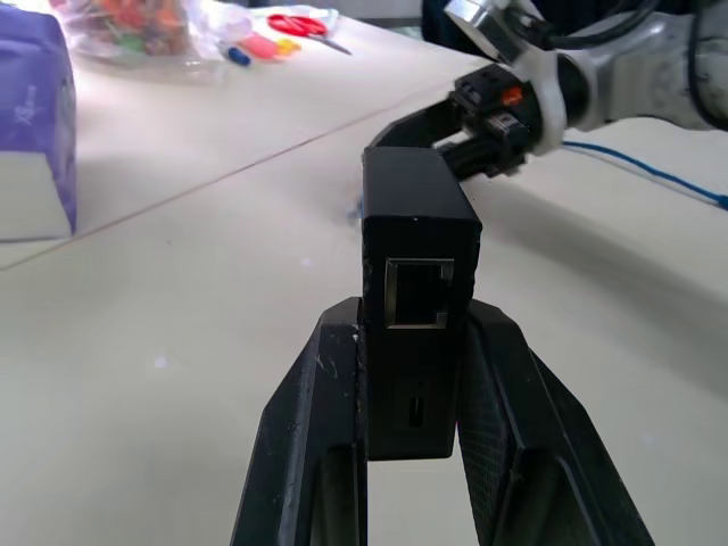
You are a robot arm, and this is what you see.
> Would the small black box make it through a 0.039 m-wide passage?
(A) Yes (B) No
(A) Yes
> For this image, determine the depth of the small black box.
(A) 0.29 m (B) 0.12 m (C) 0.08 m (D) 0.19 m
(C) 0.08 m
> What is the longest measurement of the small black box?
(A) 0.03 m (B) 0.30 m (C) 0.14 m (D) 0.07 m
(D) 0.07 m
